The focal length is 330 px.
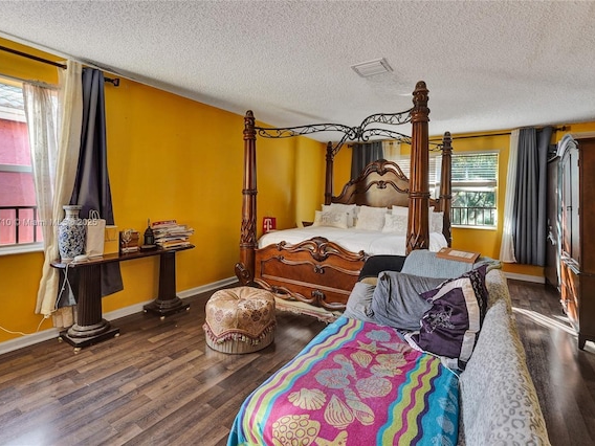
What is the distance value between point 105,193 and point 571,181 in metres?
4.36

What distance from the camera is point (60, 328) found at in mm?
2811

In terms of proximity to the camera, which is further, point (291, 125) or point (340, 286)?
point (291, 125)

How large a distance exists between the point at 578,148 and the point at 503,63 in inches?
37.7

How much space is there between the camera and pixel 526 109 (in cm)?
390

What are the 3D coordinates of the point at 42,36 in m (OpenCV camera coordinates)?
(-1.86, -1.36, 2.39)

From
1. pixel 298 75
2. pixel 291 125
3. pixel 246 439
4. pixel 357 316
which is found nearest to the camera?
pixel 246 439

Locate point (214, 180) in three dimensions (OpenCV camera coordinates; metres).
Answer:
(-1.07, -0.54, 4.19)

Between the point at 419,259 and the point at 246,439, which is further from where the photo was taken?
the point at 419,259

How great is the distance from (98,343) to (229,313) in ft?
3.83

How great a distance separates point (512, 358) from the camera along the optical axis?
102 centimetres

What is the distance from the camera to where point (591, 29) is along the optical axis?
2109 mm

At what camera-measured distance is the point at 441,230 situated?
420 cm

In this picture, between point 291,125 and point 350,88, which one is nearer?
point 350,88

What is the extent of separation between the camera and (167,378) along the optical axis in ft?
7.15

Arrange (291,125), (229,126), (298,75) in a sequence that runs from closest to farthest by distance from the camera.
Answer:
(298,75) → (229,126) → (291,125)

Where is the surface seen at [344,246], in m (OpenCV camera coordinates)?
(0.46, 0.24, 3.25)

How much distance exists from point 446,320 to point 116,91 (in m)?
3.40

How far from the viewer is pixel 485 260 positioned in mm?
2205

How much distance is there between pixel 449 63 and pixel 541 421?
104 inches

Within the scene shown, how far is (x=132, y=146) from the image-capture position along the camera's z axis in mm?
3305

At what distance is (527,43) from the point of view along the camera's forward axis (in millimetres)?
2298

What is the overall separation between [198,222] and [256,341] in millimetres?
1963
